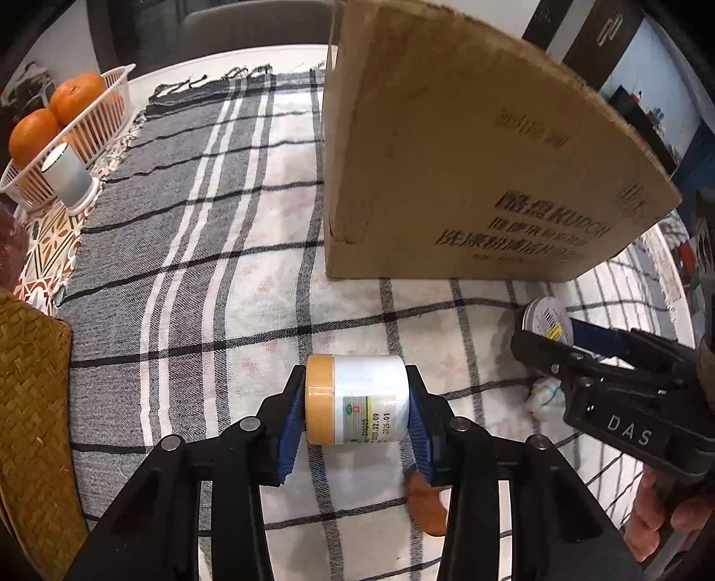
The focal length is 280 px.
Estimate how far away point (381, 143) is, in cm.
7.4
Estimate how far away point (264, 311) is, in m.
0.158
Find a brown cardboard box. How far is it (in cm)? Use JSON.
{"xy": [473, 158], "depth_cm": 7.8}
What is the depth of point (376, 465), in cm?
13.6
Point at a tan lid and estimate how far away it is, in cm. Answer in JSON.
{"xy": [318, 368], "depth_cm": 10.1}
